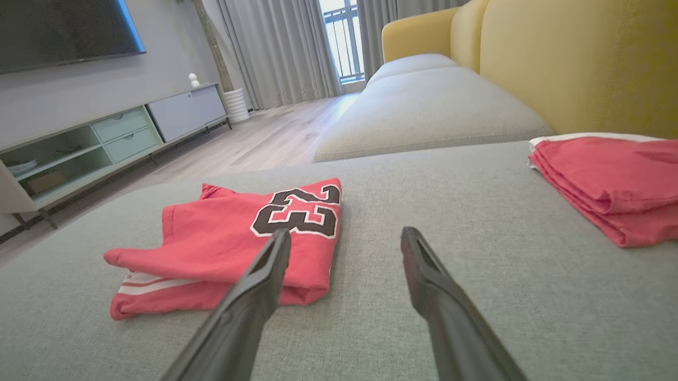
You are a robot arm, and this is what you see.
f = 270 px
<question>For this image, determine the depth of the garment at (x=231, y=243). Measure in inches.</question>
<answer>9.3</answer>
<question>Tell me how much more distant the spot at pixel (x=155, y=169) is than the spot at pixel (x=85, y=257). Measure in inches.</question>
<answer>73.7</answer>
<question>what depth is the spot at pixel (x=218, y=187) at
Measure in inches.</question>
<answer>13.7</answer>
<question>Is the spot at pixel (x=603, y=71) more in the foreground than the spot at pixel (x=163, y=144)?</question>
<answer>yes</answer>
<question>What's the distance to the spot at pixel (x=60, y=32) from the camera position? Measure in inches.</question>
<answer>71.7</answer>
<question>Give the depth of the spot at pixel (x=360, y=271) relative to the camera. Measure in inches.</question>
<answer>8.6</answer>
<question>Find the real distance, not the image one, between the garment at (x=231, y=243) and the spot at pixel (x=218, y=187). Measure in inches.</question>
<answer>5.4</answer>
